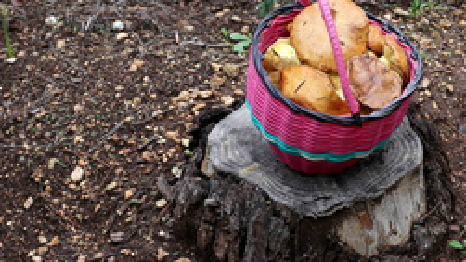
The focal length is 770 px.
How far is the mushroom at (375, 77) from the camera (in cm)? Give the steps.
Edges: (364, 53), (386, 107)
Real size ≈ 16.7 cm
Apparent size = √((386 − 364)² + (107 − 53)²) = 58 px
Distance from the camera = focal length × real size / apparent size = 770 × 16.7 / 58 = 221.7 cm
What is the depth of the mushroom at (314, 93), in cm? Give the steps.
Edges: (279, 83), (350, 111)
Real size ≈ 22.0 cm
Apparent size = √((350 − 279)² + (111 − 83)²) = 76 px
Distance from the camera = focal length × real size / apparent size = 770 × 22.0 / 76 = 222.9 cm
